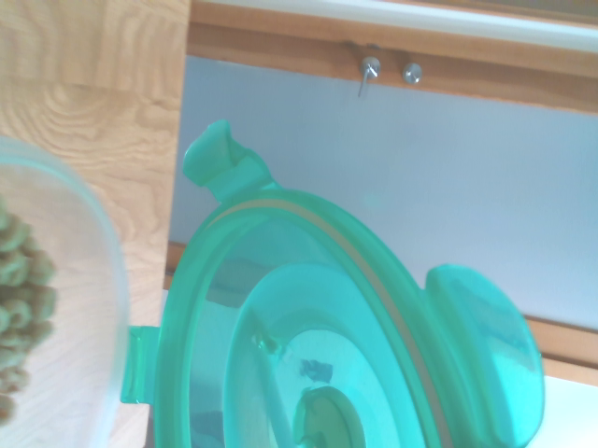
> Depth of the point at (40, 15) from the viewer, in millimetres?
Around 258 mm.
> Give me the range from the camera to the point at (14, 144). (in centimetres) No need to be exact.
Around 25 cm.
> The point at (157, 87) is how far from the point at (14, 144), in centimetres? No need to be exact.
Around 13 cm.
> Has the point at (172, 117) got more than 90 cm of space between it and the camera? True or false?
False.
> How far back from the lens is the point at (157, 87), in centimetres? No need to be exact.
Around 36 cm.
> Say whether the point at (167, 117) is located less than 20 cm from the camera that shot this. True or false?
False.
